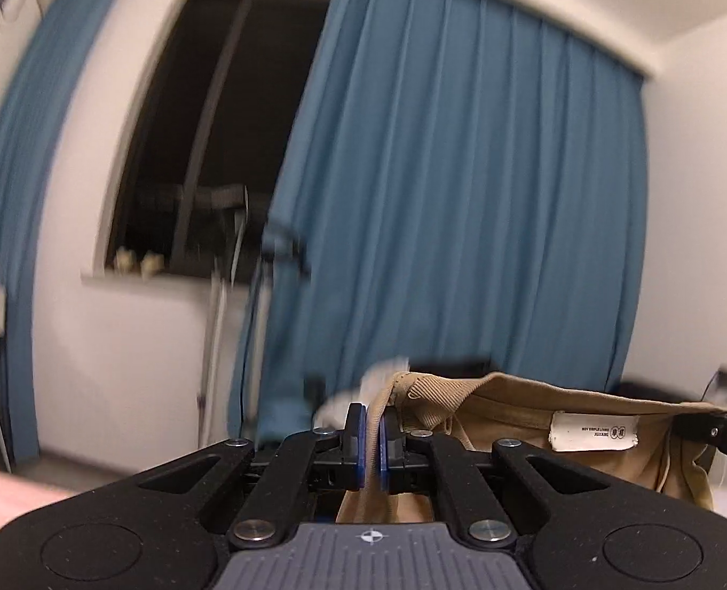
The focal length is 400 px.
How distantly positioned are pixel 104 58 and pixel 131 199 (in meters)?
0.690

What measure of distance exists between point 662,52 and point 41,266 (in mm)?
3146

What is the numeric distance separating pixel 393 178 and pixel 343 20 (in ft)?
2.368

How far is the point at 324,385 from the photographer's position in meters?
1.422

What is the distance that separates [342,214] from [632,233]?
1381 mm

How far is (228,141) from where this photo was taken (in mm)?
1463

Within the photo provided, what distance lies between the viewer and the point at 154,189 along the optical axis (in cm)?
144.6

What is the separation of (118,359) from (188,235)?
1.840 feet

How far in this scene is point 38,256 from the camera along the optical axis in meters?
1.240

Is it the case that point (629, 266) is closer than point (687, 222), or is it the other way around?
point (687, 222)

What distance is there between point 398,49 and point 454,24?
318 millimetres

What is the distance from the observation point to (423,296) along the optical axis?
4.792 feet

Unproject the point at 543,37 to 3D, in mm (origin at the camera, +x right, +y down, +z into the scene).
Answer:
(838, -1240, 1464)

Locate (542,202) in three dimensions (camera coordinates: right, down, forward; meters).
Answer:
(0.726, -0.386, 1.488)

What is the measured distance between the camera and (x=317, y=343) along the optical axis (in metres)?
1.404

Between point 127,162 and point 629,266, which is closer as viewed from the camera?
point 127,162

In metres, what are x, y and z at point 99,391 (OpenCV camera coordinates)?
(-1.059, 0.369, 1.309)

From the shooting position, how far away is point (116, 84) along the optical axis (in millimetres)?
1273

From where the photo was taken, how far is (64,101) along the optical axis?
3.856ft

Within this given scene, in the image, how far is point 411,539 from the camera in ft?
0.186
